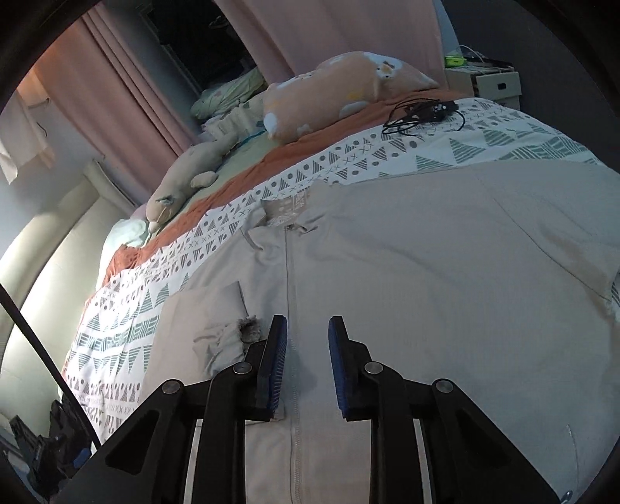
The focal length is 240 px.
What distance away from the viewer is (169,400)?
6.0 cm

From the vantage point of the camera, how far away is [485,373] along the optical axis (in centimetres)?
15.2

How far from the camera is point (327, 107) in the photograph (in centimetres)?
72.8

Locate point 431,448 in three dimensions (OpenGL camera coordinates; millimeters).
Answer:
(36, -54, -50)

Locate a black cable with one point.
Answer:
[422, 113]

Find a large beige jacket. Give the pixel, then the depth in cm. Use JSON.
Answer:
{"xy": [426, 248], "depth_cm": 26.9}

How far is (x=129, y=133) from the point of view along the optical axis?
1.007 meters

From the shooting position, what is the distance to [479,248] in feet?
0.746

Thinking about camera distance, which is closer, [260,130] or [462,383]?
[462,383]

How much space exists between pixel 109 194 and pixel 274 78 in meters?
1.251

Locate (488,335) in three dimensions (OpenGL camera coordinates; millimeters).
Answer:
(162, -62, -170)

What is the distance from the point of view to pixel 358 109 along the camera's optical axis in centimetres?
71.5

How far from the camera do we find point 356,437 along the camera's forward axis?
0.566ft

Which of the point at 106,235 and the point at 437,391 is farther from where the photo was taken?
the point at 106,235

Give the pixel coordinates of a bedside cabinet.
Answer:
(492,81)

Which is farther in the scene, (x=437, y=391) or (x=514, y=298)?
(x=514, y=298)

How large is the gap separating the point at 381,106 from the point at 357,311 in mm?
749

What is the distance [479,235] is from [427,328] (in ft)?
0.442

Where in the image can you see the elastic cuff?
[249, 329]

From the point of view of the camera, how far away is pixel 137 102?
2.859 ft

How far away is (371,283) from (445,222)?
129 millimetres
